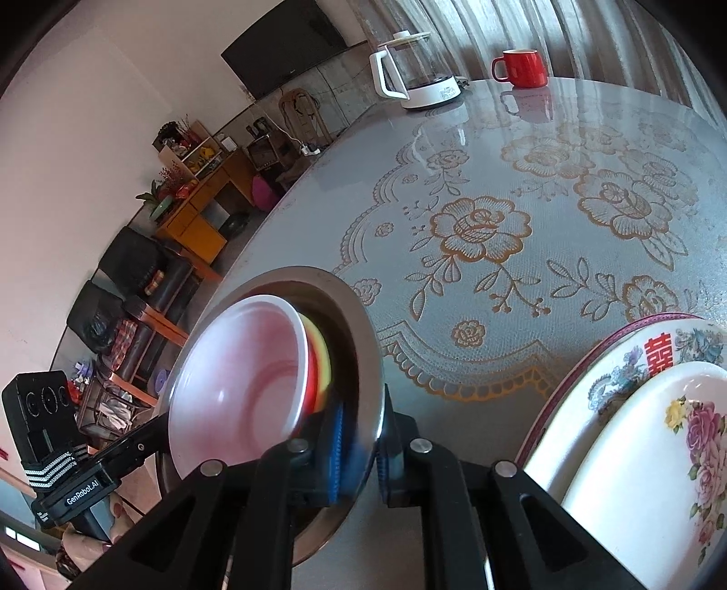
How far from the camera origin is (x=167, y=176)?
208.9cm

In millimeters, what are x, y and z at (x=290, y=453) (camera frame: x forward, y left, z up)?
(74, 20, -40)

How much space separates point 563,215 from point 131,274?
9.430 ft

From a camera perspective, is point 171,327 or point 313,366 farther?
point 171,327

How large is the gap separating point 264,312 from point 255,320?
0.01 m

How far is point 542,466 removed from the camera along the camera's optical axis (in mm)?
78

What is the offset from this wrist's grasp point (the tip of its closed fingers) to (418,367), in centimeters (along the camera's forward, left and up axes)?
(4.4, -3.8, 0.4)

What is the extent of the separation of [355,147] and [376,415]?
50.0cm

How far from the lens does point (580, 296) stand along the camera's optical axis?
14.0 centimetres

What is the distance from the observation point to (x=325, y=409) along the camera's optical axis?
100 millimetres

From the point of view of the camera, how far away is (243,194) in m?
2.52

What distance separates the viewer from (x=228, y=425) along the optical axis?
156 millimetres

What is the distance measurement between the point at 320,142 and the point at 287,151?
1.189 feet

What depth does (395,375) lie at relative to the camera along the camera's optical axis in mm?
177

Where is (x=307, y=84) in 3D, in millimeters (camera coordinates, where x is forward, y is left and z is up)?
(1544, 376, 1763)

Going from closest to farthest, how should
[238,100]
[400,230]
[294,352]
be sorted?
[294,352]
[400,230]
[238,100]

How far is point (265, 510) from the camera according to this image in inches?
1.98

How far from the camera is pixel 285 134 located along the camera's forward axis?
198.2 cm

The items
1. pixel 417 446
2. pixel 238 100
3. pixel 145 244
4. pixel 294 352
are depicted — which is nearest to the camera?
pixel 417 446

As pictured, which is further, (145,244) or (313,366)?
(145,244)

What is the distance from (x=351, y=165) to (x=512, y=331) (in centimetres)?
37.1

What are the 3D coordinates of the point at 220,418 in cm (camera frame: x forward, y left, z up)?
(15.8, 8.9, -6.6)

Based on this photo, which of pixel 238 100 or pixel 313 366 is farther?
pixel 238 100

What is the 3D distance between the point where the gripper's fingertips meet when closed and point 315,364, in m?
0.03

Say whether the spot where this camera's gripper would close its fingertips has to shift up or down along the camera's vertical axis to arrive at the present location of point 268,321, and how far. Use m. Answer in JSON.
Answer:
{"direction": "up", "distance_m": 0.034}

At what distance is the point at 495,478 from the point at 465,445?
80 millimetres

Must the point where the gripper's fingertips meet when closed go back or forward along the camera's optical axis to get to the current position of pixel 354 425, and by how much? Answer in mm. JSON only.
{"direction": "back", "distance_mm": 33}
